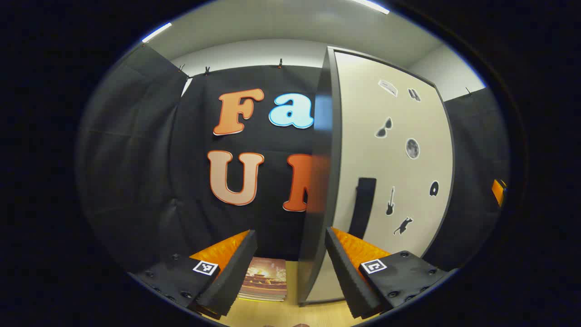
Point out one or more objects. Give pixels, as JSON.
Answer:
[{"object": "cabinet door", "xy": [390, 172]}, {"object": "book", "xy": [265, 279]}]

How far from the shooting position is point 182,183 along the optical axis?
0.665 meters

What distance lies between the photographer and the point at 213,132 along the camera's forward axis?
71.8 cm

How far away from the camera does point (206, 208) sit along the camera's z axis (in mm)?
700

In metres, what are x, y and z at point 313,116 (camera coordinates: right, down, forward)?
(0.120, -0.275, 0.693)

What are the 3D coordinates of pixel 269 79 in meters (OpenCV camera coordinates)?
(-0.129, -0.588, 0.747)

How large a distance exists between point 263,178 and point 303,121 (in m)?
0.371

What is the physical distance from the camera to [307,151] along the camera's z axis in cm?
68.6

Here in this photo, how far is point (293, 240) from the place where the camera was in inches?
26.42

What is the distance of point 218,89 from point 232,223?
0.927 metres

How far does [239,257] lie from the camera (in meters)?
0.089

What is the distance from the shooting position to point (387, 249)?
0.634ft

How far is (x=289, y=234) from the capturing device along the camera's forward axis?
67.1 centimetres

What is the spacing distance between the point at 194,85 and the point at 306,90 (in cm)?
79.7

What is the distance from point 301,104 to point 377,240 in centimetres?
73.2

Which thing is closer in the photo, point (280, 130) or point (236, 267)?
point (236, 267)

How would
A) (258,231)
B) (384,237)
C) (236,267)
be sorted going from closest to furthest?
(236,267)
(384,237)
(258,231)

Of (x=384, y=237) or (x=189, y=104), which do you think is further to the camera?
(x=189, y=104)
